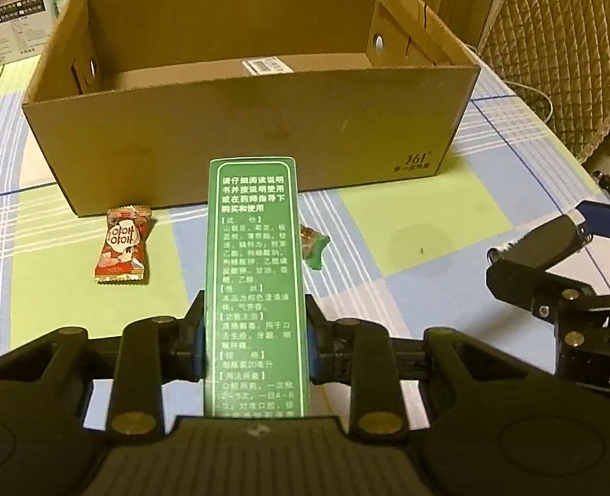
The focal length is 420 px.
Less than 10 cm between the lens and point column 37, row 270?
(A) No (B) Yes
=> A
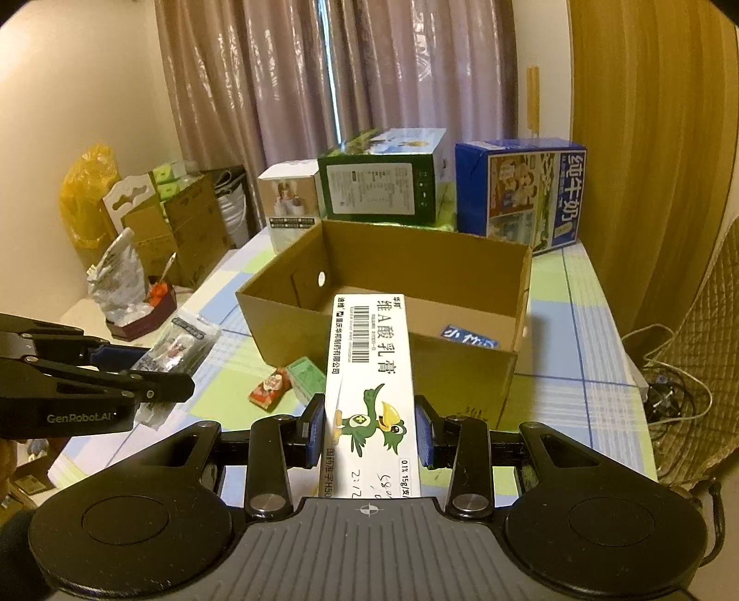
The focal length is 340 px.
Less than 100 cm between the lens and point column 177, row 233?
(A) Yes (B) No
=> B
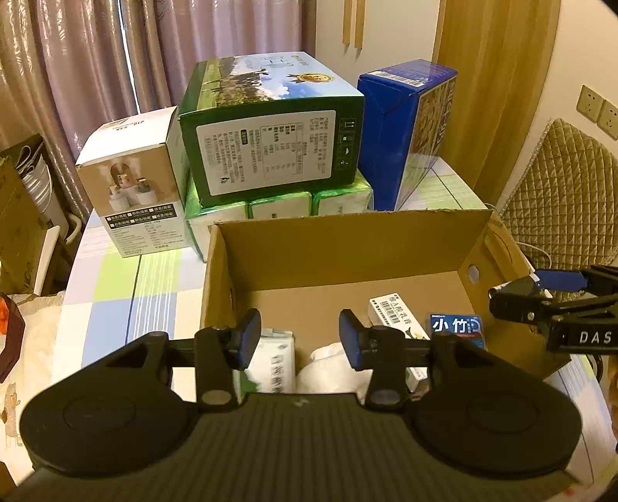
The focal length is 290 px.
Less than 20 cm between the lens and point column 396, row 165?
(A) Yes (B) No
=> B
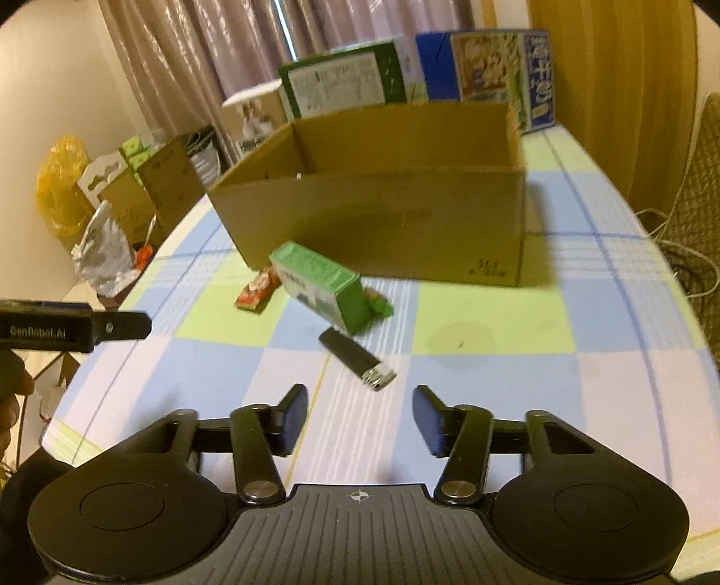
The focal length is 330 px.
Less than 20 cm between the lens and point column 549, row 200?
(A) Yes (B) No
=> B
